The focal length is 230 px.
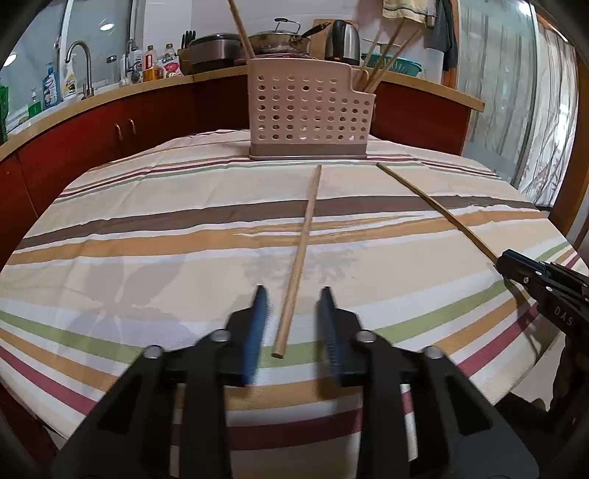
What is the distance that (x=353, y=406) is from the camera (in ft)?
0.267

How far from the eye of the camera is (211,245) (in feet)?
0.539

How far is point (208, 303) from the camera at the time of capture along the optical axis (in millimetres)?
125

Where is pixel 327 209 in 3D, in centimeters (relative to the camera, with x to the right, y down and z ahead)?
(3.1, -2.7, 20.9)

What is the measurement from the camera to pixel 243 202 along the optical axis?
21.3 centimetres

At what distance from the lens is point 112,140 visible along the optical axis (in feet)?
1.665

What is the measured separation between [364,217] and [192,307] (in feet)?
0.525

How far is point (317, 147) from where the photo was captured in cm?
30.7

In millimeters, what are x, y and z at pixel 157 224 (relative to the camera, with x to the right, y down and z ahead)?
(-127, -12, 183)

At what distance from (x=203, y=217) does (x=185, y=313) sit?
0.098 meters

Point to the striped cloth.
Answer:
(147,221)

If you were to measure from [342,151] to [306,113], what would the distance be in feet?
0.268

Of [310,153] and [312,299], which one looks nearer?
[312,299]

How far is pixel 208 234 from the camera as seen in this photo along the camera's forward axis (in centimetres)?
17.4

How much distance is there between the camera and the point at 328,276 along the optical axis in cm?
14.6

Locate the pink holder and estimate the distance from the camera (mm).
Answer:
(306,111), 269 mm

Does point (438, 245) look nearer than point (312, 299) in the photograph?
No

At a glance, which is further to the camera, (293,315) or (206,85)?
(206,85)

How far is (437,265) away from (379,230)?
58mm
